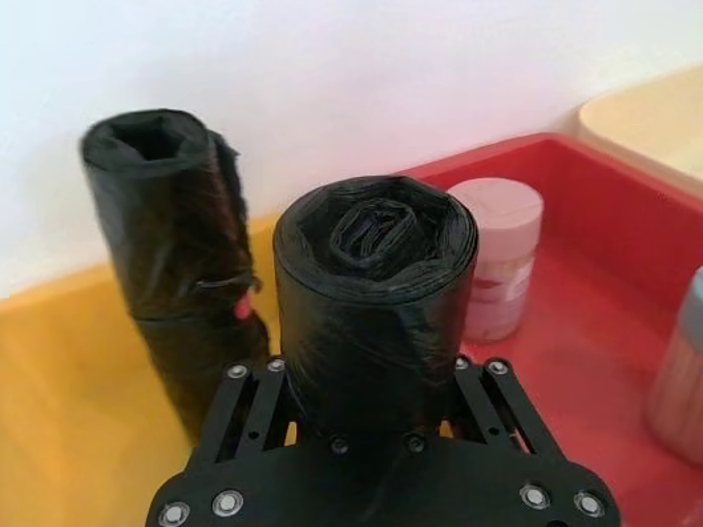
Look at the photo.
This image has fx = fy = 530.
In this image, the depth of the spot at pixel (580, 252) is roughly 37.4 cm.
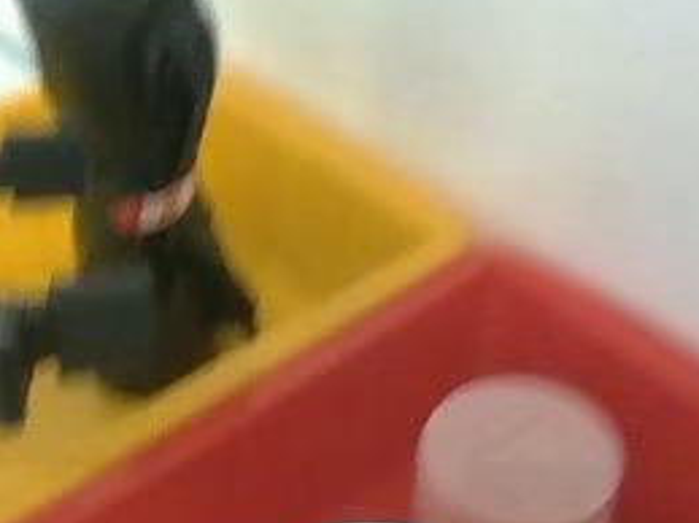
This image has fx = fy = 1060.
In this image, the depth of the spot at pixel (519, 346) is roughly 33.8 cm.
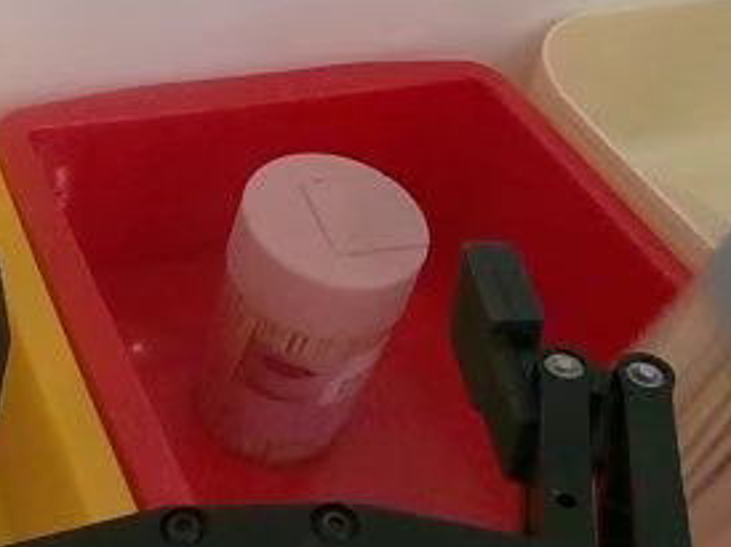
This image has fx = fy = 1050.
In this image, the depth of the spot at pixel (438, 297) is roughly 40.3 cm.
